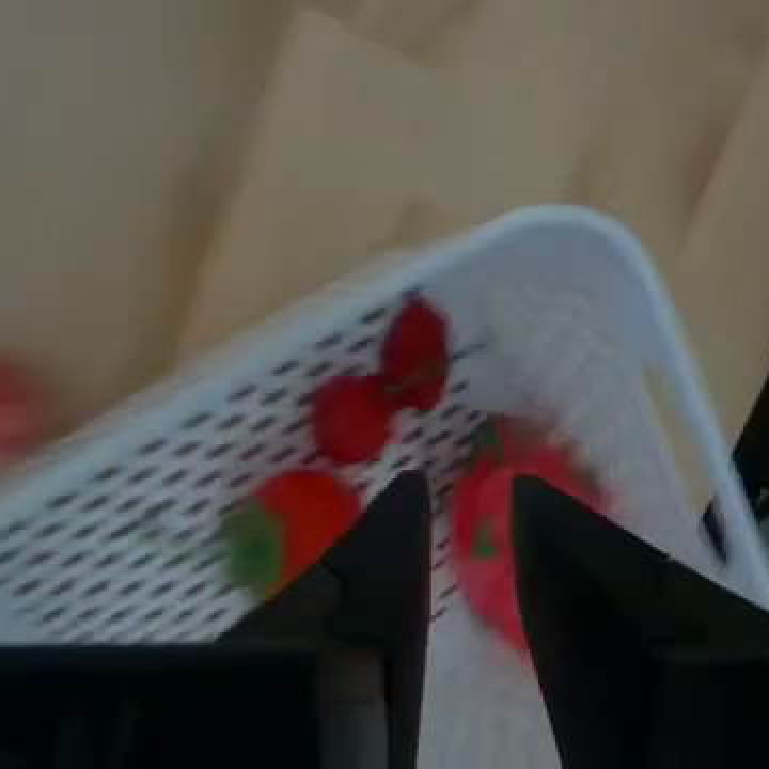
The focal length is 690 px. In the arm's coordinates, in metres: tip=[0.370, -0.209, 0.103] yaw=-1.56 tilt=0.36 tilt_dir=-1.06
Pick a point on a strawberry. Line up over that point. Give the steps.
Strawberry: pixel (413, 359)
Where the gripper would land: (344, 408)
Gap right in the image ≈ 0.022 m
Gap up in the image ≈ 0.012 m
Image right, in the arm's axes = (cos(yaw), sin(yaw)) = (cos(-1.56), sin(-1.56)) = (0.011, -1.000)
Image up, in the arm's axes = (-sin(yaw), cos(yaw)) = (1.000, 0.011)
Move = gap right × image right + gap up × image up = 0.022 × (0.011, -1.000) + 0.012 × (1.000, 0.011) = (0.012, -0.022) m
Goal = tip + move = (0.370, -0.209) + (0.012, -0.022) = (0.382, -0.231) m
Distance to move = √(0.012² + (-0.022)²) = 0.025 m
Lined up already (within 0.02 m)? 0.025 ≥ 0.02, so no
